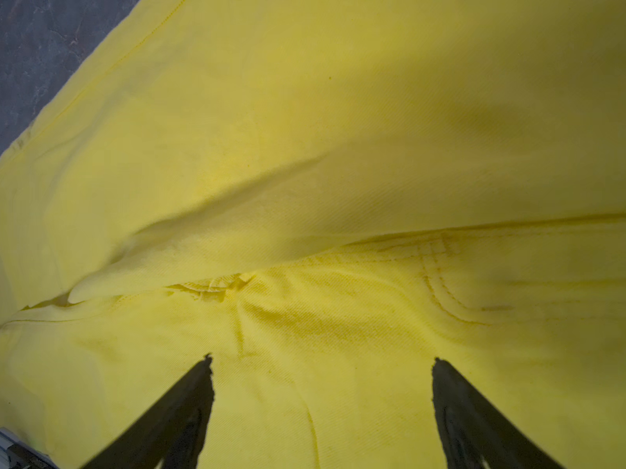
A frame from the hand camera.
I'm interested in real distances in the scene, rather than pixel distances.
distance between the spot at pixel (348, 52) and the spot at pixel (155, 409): 15 cm
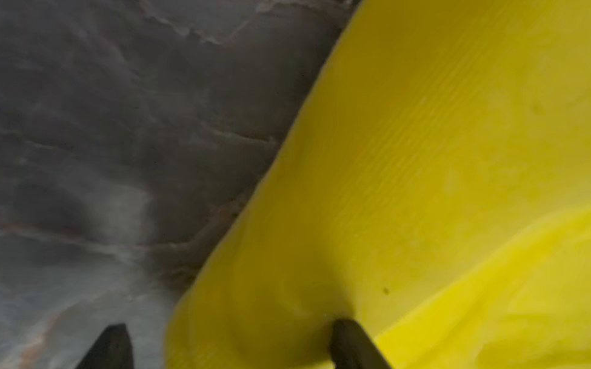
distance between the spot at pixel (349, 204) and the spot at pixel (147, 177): 5 cm
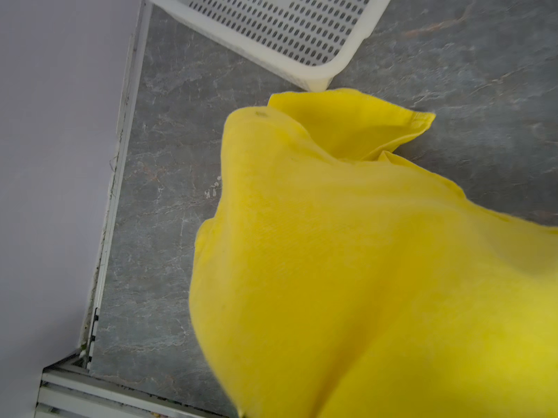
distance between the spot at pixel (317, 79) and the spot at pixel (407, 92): 16 cm
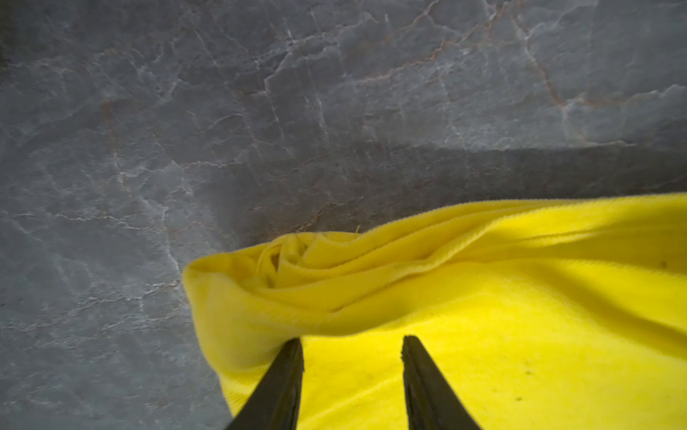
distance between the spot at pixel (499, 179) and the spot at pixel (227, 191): 14 cm
